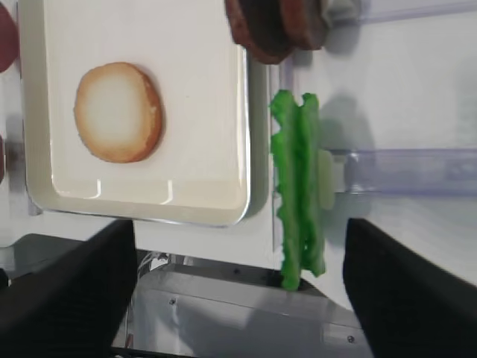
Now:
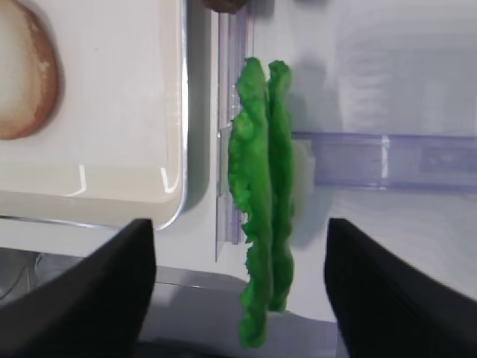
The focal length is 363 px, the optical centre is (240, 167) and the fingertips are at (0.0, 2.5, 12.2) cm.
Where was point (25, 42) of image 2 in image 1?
[141, 94]
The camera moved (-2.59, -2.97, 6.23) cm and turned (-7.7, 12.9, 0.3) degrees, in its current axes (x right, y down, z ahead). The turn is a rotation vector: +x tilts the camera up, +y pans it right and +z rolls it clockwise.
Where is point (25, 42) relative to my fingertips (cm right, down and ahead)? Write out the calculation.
In image 1: (141, 94)
Lens distortion: small, but there's too little parallax to triangulate reliably
Depth ≈ 22.6 cm
Right of the camera ≈ -13.2 cm
Down from the camera ≈ -7.7 cm
From the fingertips = (right, down, depth) - fingertips = (-13.2, -7.7, 22.6) - (0.0, 2.5, 12.2) = (-13.2, -10.2, 10.4) cm
Would closing now pinch that exact spot? no
